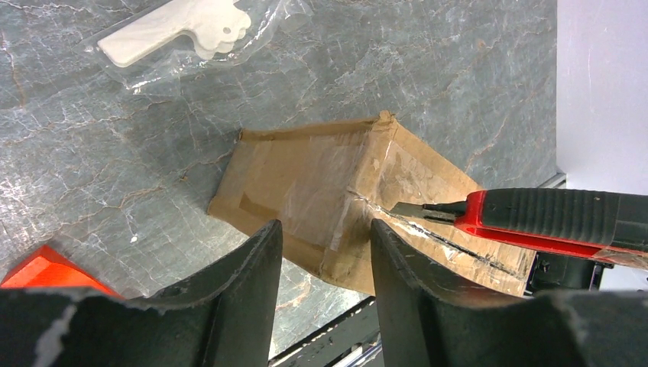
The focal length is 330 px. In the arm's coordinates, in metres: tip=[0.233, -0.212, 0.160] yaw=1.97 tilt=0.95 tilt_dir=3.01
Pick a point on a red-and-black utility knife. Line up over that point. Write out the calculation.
Red-and-black utility knife: at (556, 221)
Where the gripper would land: (324, 225)
Gap right in the image ≈ 0.035 m
Gap up in the image ≈ 0.011 m
Image right, in the arm's axes = (cos(yaw), sin(yaw)) = (cos(1.97), sin(1.97)) = (-0.389, 0.921)
Image up, in the arm's axes = (-sin(yaw), cos(yaw)) = (-0.921, -0.389)
Move = gap right × image right + gap up × image up = 0.035 × (-0.389, 0.921) + 0.011 × (-0.921, -0.389) = (-0.024, 0.028) m
Goal = tip + move = (0.233, -0.212) + (-0.024, 0.028) = (0.209, -0.184) m
Distance to move = √((-0.024)² + 0.028²) = 0.037 m
Lined up to begin with (within 0.02 m)? 0.037 ≥ 0.02, so no
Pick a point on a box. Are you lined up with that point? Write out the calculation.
Box: at (318, 176)
Where the gripper would land: (324, 225)
Gap right in the image ≈ 0.007 m
Gap up in the image ≈ 0.021 m
Image right, in the arm's axes = (cos(yaw), sin(yaw)) = (cos(1.97), sin(1.97)) = (-0.389, 0.921)
Image up, in the arm's axes = (-sin(yaw), cos(yaw)) = (-0.921, -0.389)
Move = gap right × image right + gap up × image up = 0.007 × (-0.389, 0.921) + 0.021 × (-0.921, -0.389) = (-0.022, -0.002) m
Goal = tip + move = (0.233, -0.212) + (-0.022, -0.002) = (0.211, -0.214) m
Distance to move = √((-0.022)² + (-0.002)²) = 0.022 m
Lined up (within 0.02 m)? 0.022 ≥ 0.02, so no
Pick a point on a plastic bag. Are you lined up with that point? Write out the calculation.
Plastic bag: at (144, 51)
Where the gripper would land: (324, 225)
Gap right in the image ≈ -0.050 m
Gap up in the image ≈ 0.102 m
Image right, in the arm's axes = (cos(yaw), sin(yaw)) = (cos(1.97), sin(1.97)) = (-0.389, 0.921)
Image up, in the arm's axes = (-sin(yaw), cos(yaw)) = (-0.921, -0.389)
Move = gap right × image right + gap up × image up = -0.050 × (-0.389, 0.921) + 0.102 × (-0.921, -0.389) = (-0.074, -0.086) m
Goal = tip + move = (0.233, -0.212) + (-0.074, -0.086) = (0.159, -0.298) m
Distance to move = √((-0.074)² + (-0.086)²) = 0.113 m
Lined up (within 0.02 m)? 0.113 ≥ 0.02, so no
